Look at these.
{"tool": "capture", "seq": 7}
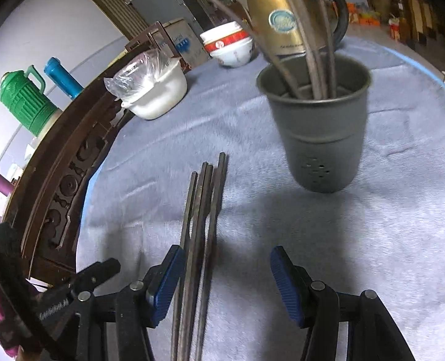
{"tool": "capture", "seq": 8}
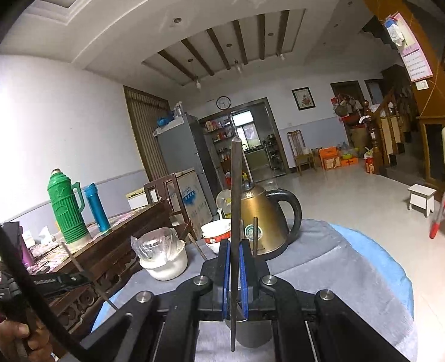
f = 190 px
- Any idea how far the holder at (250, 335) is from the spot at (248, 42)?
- 3722 mm
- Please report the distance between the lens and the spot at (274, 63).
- 3675 mm
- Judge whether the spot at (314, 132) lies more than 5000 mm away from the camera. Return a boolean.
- False
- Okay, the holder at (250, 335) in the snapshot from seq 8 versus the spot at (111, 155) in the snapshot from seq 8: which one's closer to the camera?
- The holder at (250, 335) in the snapshot from seq 8
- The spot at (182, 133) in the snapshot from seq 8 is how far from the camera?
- 2946 mm
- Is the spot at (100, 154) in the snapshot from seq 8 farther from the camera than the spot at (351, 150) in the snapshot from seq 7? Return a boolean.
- True
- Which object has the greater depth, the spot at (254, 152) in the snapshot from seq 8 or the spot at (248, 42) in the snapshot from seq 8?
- The spot at (254, 152) in the snapshot from seq 8
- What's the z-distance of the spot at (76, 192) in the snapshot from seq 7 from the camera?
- 410 mm
